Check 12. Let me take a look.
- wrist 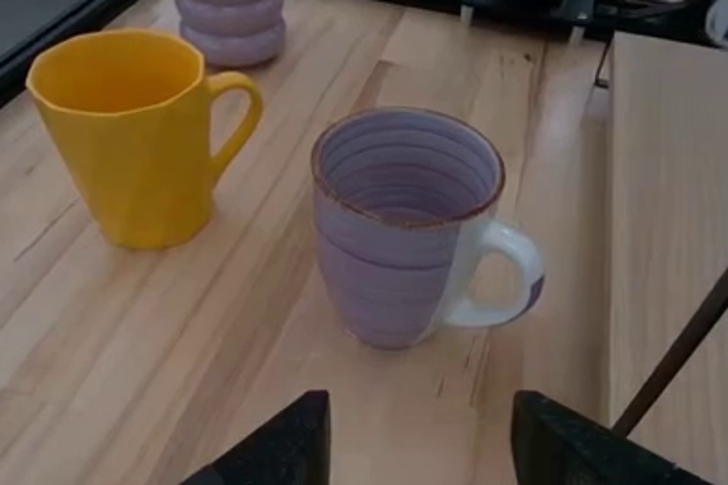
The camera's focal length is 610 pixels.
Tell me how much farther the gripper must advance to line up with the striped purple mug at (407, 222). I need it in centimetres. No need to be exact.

approx. 15 centimetres

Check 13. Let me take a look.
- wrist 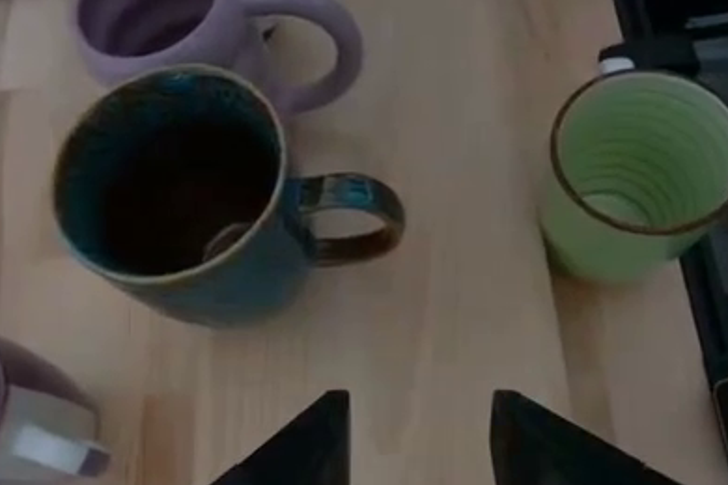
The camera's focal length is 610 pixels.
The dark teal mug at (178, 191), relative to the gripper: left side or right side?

left

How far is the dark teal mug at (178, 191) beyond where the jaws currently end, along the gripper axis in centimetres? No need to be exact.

approx. 20 centimetres

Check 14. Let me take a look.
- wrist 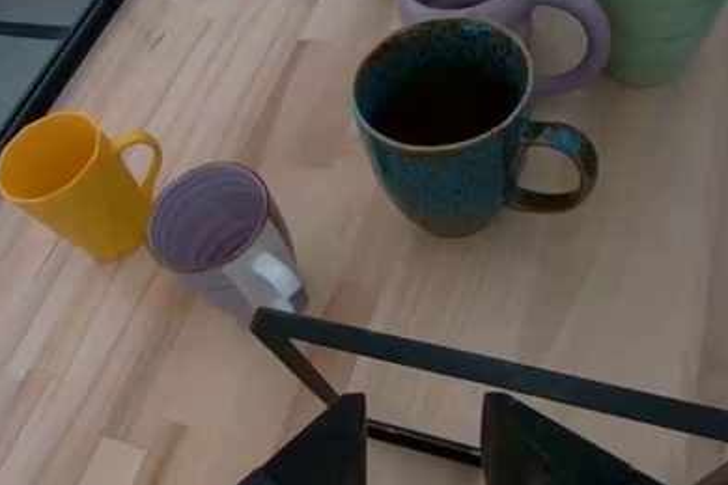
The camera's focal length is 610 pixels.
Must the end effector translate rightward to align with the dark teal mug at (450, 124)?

yes

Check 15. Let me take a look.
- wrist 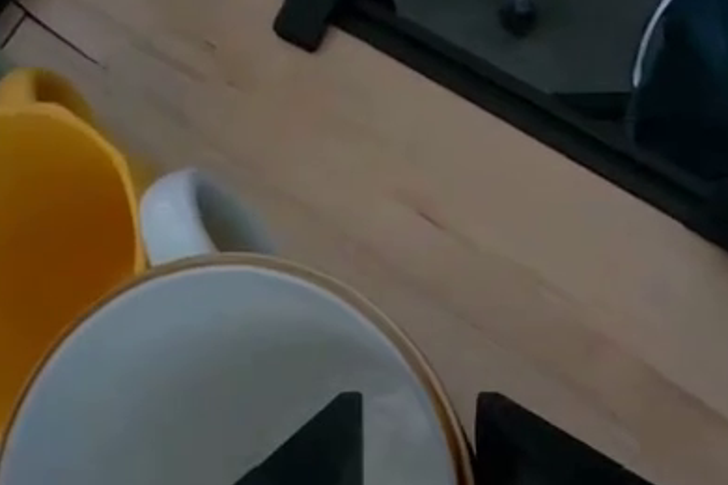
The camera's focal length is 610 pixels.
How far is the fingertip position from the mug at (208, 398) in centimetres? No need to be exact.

approx. 5 centimetres

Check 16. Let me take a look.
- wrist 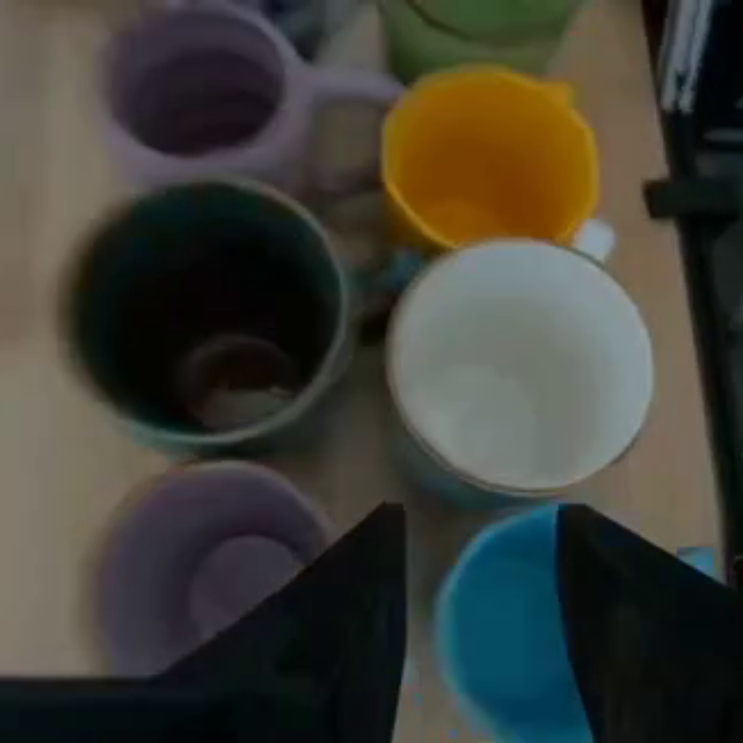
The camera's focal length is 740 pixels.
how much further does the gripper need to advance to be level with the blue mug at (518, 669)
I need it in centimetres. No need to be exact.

approx. 12 centimetres

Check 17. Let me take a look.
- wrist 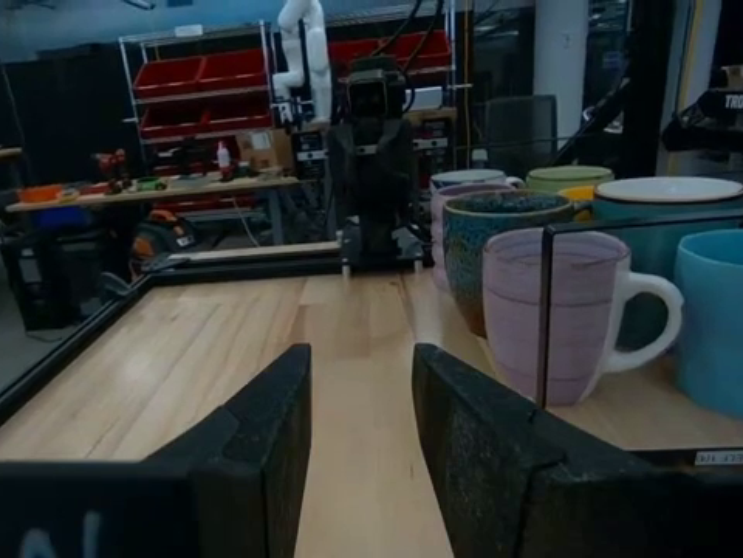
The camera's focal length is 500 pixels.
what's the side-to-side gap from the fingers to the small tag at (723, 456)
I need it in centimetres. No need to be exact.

22 centimetres to the right

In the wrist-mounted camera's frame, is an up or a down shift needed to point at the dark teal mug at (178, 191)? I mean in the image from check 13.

up

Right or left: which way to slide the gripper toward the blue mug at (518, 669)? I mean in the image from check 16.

right

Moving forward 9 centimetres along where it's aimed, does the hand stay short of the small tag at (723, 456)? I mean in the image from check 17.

yes

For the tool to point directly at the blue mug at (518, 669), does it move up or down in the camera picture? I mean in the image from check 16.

down

